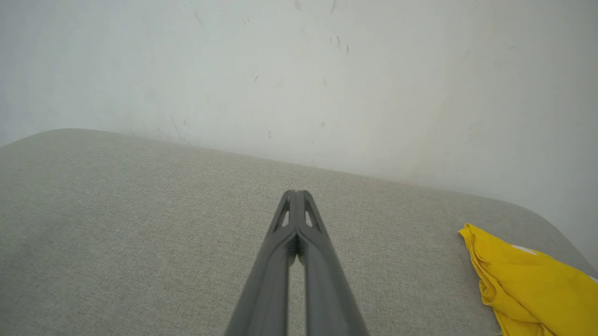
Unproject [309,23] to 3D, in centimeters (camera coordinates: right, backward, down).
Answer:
(2.2, -40.9, -25.8)

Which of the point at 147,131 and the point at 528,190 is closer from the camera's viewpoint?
the point at 528,190

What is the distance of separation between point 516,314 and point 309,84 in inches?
17.56

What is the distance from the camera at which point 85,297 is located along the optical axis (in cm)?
20.0

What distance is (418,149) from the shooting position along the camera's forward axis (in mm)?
493

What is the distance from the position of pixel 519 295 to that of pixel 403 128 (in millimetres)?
334

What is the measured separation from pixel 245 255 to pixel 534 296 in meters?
0.291

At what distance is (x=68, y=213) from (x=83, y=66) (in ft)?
1.680

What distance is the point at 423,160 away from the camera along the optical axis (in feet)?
1.655

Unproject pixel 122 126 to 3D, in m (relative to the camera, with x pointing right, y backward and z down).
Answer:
(-0.503, -0.653, -0.120)

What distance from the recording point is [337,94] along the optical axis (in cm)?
46.8

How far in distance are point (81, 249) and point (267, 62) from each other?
0.413m

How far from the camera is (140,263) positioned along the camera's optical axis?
231mm

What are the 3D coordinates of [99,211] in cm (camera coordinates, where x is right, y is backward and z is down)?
(-24.9, -28.3, 5.5)

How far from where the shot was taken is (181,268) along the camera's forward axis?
0.231 metres

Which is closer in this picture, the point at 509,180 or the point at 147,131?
the point at 509,180

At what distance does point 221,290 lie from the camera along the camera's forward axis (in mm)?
216

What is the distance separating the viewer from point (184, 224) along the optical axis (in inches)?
10.93

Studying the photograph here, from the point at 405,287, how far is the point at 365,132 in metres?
0.333

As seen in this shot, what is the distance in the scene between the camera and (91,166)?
1.200 ft

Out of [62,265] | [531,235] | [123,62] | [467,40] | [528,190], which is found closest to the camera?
[62,265]

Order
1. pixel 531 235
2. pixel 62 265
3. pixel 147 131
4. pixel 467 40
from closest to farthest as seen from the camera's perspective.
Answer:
pixel 62 265
pixel 531 235
pixel 467 40
pixel 147 131

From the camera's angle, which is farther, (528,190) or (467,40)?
(528,190)
